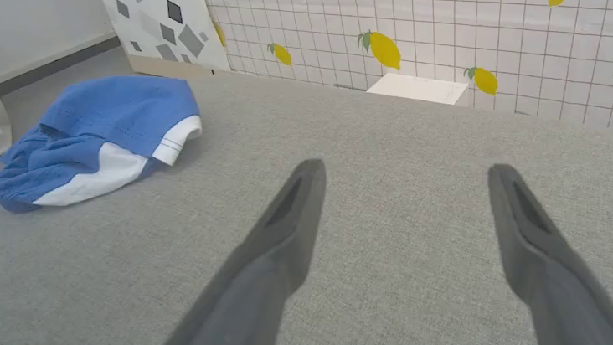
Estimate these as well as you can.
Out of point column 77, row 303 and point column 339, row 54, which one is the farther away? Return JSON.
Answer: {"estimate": "point column 339, row 54"}
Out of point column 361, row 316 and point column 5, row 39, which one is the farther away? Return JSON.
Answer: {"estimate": "point column 5, row 39"}
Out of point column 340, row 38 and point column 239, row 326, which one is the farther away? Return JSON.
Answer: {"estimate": "point column 340, row 38"}
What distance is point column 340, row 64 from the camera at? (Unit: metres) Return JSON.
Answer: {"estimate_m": 1.095}
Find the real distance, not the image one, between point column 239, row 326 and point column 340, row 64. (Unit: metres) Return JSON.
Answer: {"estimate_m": 1.077}
